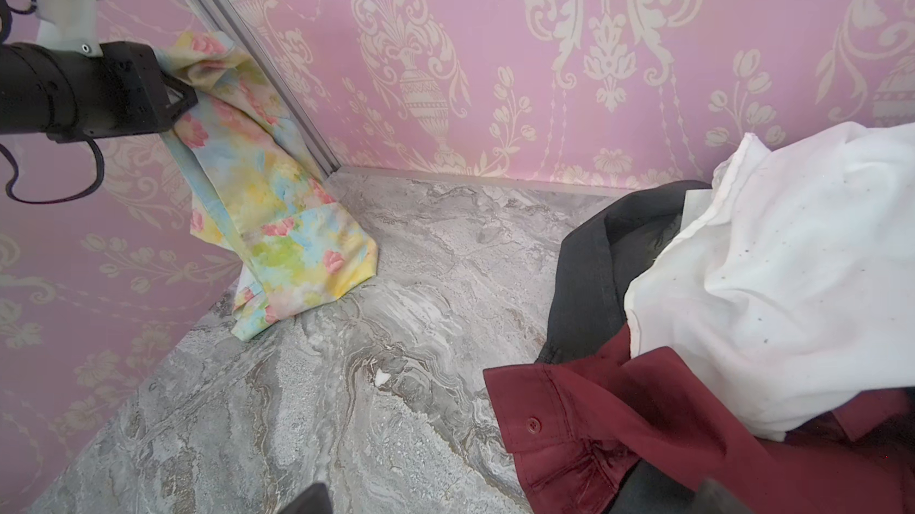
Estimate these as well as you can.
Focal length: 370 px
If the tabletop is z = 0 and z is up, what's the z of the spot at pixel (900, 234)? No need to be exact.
Approx. 5 inches.
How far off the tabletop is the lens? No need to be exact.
Approx. 13 inches.
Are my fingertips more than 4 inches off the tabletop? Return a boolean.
True.
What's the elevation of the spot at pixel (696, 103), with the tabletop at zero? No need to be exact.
Approx. 4 inches.
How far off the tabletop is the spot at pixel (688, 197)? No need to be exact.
Approx. 2 inches.
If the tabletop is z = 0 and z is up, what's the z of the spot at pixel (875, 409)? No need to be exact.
Approx. 4 inches.
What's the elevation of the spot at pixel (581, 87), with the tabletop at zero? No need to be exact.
Approx. 5 inches.
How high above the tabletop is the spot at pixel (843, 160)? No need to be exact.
Approx. 6 inches.
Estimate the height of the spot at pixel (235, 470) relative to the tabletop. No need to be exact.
Approx. 0 inches.
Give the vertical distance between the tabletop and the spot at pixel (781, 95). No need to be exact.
Approx. 4 inches.
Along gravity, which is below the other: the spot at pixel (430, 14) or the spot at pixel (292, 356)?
The spot at pixel (292, 356).
